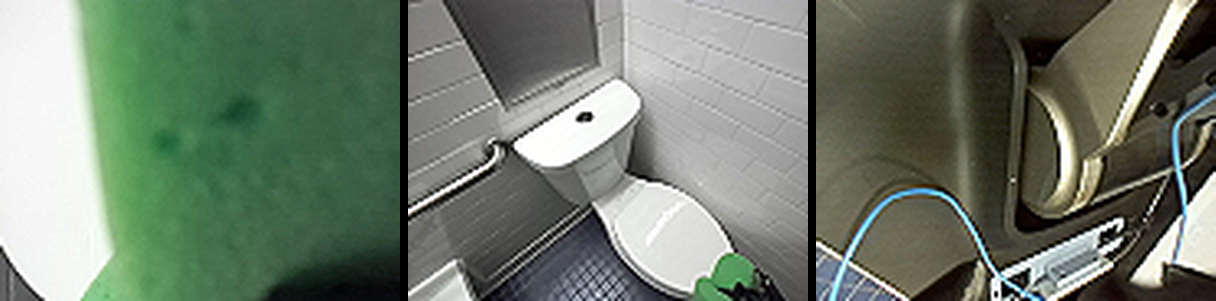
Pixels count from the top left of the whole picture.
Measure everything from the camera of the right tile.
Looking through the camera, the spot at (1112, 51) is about 17.8 cm away.
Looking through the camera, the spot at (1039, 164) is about 23.3 cm away.
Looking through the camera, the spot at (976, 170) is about 25.6 cm away.
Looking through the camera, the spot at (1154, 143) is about 23.9 cm away.
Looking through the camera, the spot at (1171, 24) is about 15.6 cm away.
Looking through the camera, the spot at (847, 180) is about 20.9 cm away.
